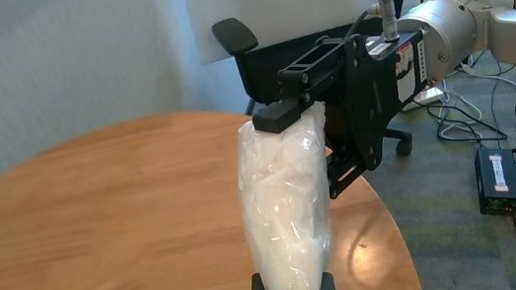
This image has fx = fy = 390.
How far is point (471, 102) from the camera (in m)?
1.629
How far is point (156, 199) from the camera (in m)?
0.435
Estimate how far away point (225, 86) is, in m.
1.531
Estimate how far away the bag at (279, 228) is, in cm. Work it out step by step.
True size ~ 3.9 cm
Edges: (245, 231), (330, 226)
Size in the image = sqrt((330 - 245)**2 + (231 - 226)**2) = 85 px
Depth = focal length * true size / size in the image = 390 * 3.9 / 85 = 17.9 cm
